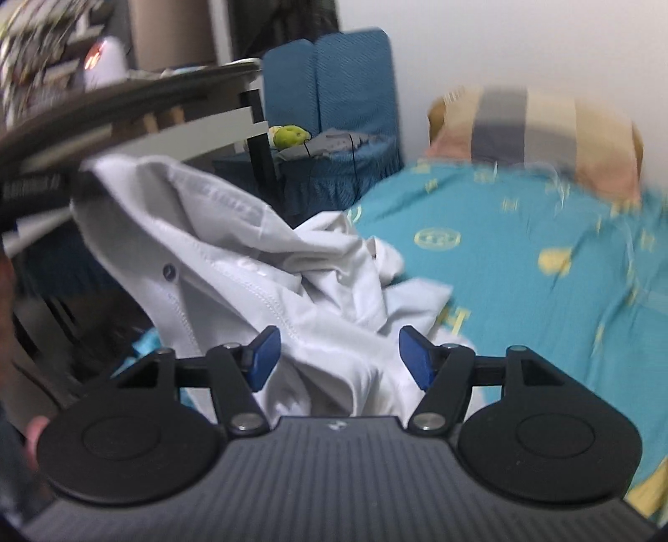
1. How far is point [353, 41] from where the picture was taken in mm? Just the number.
1142
2. Is point [383, 152] set back farther from the camera than point [595, 313]?
yep
3. which is nearer, point [555, 343] or the table located at [125, 104]
point [555, 343]
4. What's the camera depth reading for the bed located at [522, 271] in mm? Just the number.
400
5. Estimate the true distance between the table located at [125, 104] and the bed located at [522, 271]. (in mm) Just the number.
806
6. how far apart point [185, 77] and point [300, 169]
(in mm) Just the number.
586
